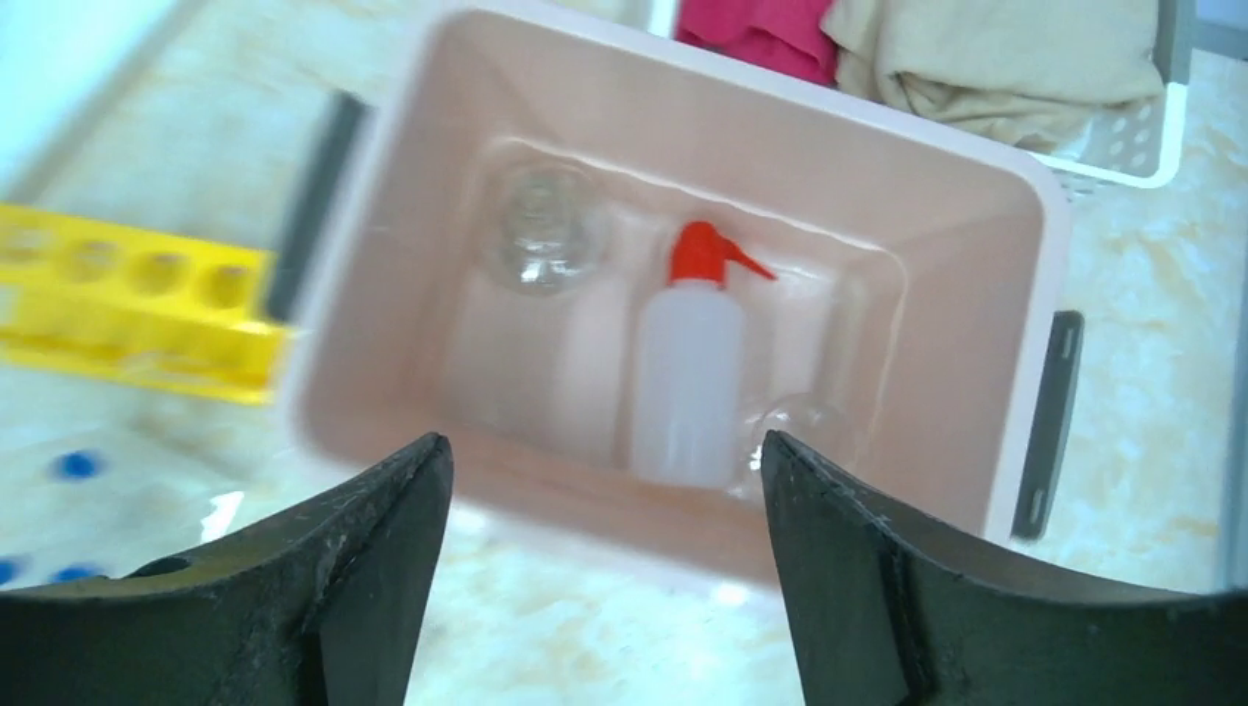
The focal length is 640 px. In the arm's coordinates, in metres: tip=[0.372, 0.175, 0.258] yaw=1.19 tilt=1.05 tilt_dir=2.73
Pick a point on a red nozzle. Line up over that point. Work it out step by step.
Red nozzle: at (704, 250)
Where the gripper would land: (591, 462)
Error right in the image ≈ 0.062 m
Error up in the image ≈ 0.120 m
Image right, in the arm's axes = (cos(yaw), sin(yaw)) = (cos(1.19), sin(1.19)) = (0.372, 0.928)
Image up, in the arm's axes = (-sin(yaw), cos(yaw)) = (-0.928, 0.372)
Move = error right × image right + error up × image up = 0.062 × (0.372, 0.928) + 0.120 × (-0.928, 0.372) = (-0.088, 0.102) m
Goal = tip + move = (0.372, 0.175) + (-0.088, 0.102) = (0.284, 0.277) m
Distance to move = √((-0.088)² + 0.102²) = 0.135 m
Lined up before the move (within 0.02 m)? 0.135 ≥ 0.02, so no
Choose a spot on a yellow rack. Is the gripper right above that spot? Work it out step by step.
Yellow rack: at (127, 300)
Where the gripper would land: (591, 462)
Error right in the image ≈ -0.218 m
Error up in the image ≈ 0.071 m
Image right, in the arm's axes = (cos(yaw), sin(yaw)) = (cos(1.19), sin(1.19)) = (0.372, 0.928)
Image up, in the arm's axes = (-sin(yaw), cos(yaw)) = (-0.928, 0.372)
Move = error right × image right + error up × image up = -0.218 × (0.372, 0.928) + 0.071 × (-0.928, 0.372) = (-0.147, -0.176) m
Goal = tip + move = (0.372, 0.175) + (-0.147, -0.176) = (0.225, -0.001) m
Distance to move = √((-0.147)² + (-0.176)²) = 0.229 m
Lined up (within 0.02 m)? 0.229 ≥ 0.02, so no
